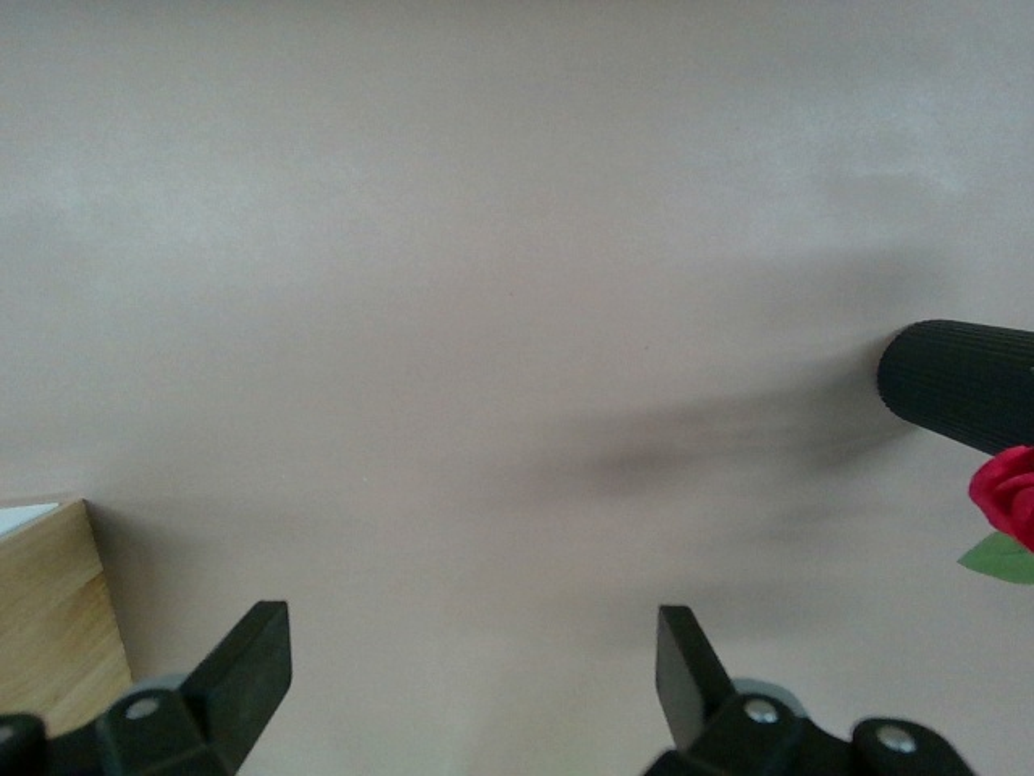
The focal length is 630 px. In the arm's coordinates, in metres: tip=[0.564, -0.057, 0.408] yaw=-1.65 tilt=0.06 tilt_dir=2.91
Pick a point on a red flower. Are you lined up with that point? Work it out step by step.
Red flower: at (1010, 493)
Going straight down, the gripper lands at: (508, 378)
Gap right in the picture: about 0.228 m
Gap up in the picture: about -0.009 m
Picture right, in the arm's axes = (cos(yaw), sin(yaw)) = (cos(-1.65), sin(-1.65)) = (-0.079, -0.997)
Picture up, in the arm's axes = (-sin(yaw), cos(yaw)) = (0.997, -0.079)
Move = gap right * picture right + gap up * picture up = 0.228 * (-0.079, -0.997) + (-0.009) * (0.997, -0.079) = (-0.027, -0.227) m
Goal = tip + move = (0.564, -0.057) + (-0.027, -0.227) = (0.537, -0.284) m
Length of the move = sqrt((-0.027)^2 + (-0.227)^2) = 0.229 m
Lined up (within 0.02 m)? 0.229 >= 0.02, so no
